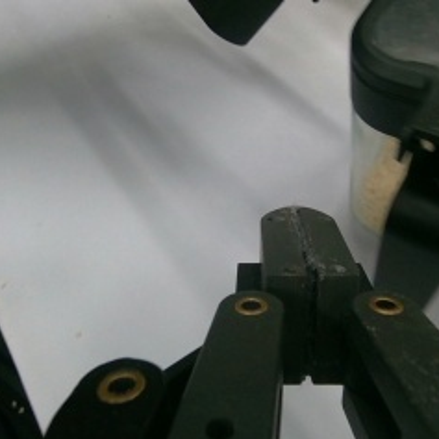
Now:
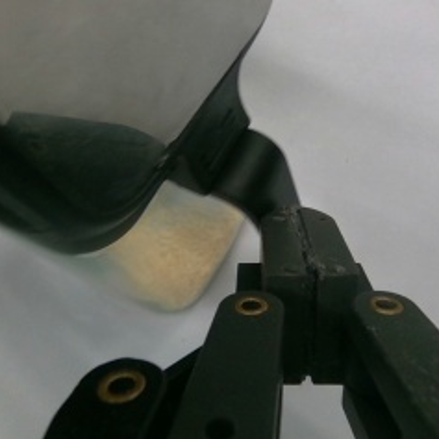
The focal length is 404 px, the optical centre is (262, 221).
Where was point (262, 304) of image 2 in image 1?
on the gripper
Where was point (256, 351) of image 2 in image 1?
on the gripper
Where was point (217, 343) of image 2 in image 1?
on the gripper
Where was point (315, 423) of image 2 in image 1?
out of view
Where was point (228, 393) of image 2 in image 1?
on the gripper
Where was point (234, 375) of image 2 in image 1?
on the gripper
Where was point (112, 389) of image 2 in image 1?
on the gripper
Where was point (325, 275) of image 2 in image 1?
on the gripper
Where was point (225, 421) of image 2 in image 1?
on the gripper
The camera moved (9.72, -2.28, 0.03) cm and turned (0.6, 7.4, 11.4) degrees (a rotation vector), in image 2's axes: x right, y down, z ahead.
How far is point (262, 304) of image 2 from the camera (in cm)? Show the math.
In image 1: it moves with the camera, so can't triangulate
Estimated depth ≈ 7.0 cm
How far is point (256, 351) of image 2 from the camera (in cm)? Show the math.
In image 1: it moves with the camera, so can't triangulate
Estimated depth ≈ 5.9 cm
